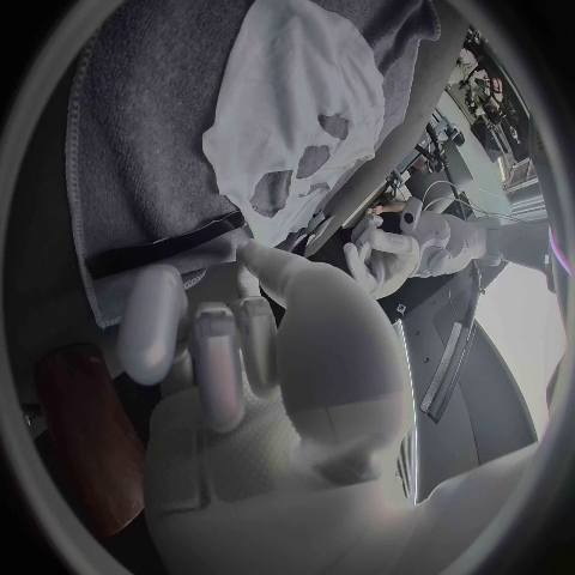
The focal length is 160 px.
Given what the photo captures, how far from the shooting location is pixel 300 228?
239mm

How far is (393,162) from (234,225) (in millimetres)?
526

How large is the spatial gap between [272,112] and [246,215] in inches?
2.75

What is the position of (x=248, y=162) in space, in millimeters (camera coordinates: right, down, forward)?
(-21, -63, 90)

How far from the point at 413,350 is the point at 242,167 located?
2682mm

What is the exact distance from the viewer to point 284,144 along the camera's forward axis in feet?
0.31

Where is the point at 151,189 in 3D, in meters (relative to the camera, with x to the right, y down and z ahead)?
(-0.060, -0.036, 0.054)

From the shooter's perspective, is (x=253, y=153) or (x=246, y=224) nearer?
(x=253, y=153)

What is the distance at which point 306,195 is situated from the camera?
190mm

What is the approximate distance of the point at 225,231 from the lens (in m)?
0.13

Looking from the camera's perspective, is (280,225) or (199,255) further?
(280,225)

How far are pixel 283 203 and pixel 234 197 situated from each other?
67mm

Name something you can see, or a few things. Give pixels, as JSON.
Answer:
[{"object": "brown cup", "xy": [84, 443]}]

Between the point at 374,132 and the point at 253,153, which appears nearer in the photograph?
the point at 253,153

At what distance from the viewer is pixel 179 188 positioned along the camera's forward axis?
68 mm

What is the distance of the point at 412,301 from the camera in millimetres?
2259

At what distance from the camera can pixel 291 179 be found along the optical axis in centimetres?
13.3

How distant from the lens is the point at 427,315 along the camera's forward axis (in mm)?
1904
